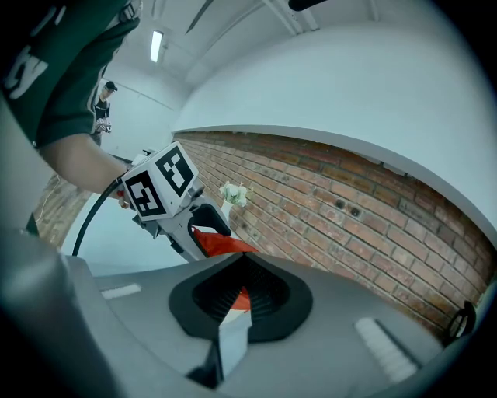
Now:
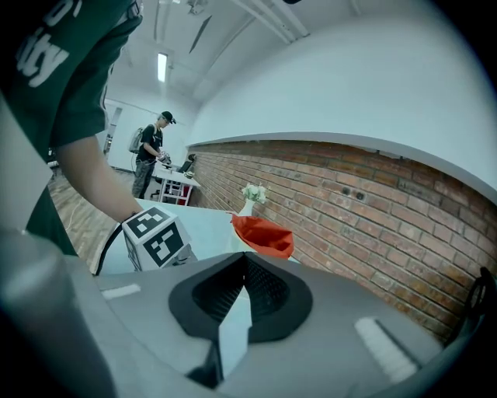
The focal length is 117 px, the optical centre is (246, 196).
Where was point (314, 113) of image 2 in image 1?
[314, 107]
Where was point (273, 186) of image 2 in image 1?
[257, 187]
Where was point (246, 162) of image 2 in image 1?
[230, 156]
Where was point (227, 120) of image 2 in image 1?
[215, 107]
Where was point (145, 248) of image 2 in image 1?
moved
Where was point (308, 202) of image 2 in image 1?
[295, 211]
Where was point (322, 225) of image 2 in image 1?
[308, 240]
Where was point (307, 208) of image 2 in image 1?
[292, 218]
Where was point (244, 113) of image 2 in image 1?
[234, 101]
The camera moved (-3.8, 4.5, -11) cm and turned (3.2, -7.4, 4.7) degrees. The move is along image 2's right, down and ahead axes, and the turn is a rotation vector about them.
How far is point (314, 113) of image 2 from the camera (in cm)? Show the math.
Match in image 1: (314, 107)
Lens distortion: too large to triangulate
Depth ≈ 51.4 cm
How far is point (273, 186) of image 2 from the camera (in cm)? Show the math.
Match in image 1: (257, 187)
Lens distortion: small
Without the rotation = (257, 187) rotated by (-3.2, 7.4, -4.7) degrees = (272, 192)
Shift in y = 192 - 186 = 6 px, too small to triangulate
Depth ≈ 82.2 cm
